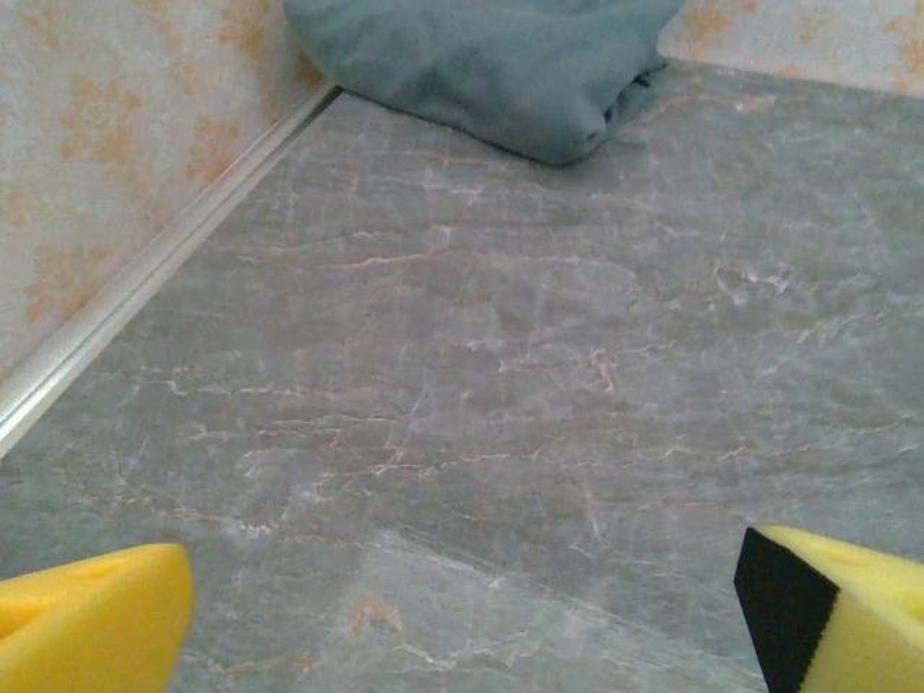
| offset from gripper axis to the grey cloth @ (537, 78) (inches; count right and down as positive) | 1.6, -2.8 |
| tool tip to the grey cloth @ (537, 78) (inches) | 11.6 |
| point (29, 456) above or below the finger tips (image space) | above |
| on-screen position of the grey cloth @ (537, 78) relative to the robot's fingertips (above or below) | above |
